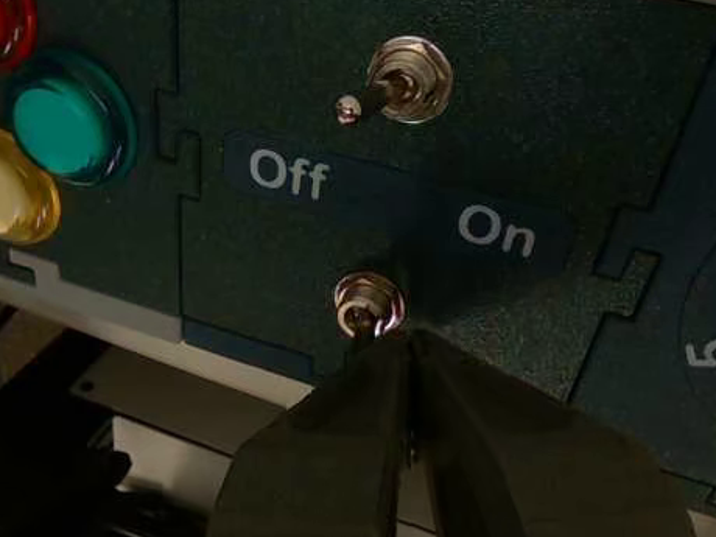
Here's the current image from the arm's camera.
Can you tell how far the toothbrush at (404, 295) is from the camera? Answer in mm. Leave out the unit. Not in this picture.
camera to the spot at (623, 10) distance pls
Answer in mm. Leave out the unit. 112
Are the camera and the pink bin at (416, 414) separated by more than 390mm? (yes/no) No pink bin in this image.
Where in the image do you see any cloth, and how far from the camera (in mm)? Not in view.
